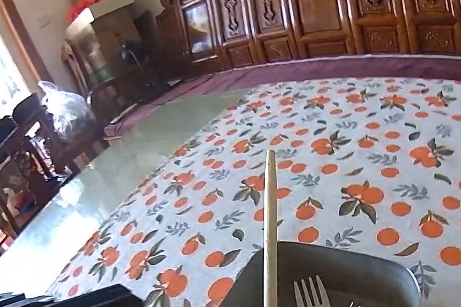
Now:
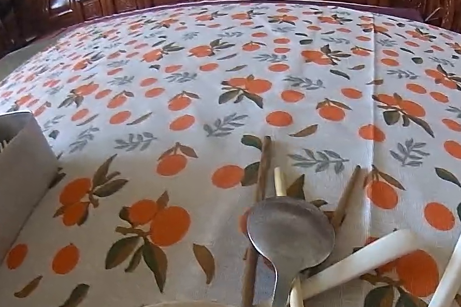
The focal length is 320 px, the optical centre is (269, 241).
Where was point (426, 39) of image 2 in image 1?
out of view
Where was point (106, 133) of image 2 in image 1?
[449, 278]
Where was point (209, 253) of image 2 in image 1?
out of view
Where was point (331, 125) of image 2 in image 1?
out of view
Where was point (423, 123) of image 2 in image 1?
out of view
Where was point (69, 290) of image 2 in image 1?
out of view
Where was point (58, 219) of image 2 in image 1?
out of view
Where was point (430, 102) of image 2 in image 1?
out of view
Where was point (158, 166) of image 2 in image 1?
out of view
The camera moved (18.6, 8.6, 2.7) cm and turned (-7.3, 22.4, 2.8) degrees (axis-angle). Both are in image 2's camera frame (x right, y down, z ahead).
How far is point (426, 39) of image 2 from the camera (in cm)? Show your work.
Match in image 1: out of view, so can't triangulate
Estimated depth ≈ 36.5 cm
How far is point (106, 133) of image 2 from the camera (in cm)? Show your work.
Match in image 1: (449, 278)
Lens distortion: too large to triangulate
Estimated depth ≈ 23.6 cm
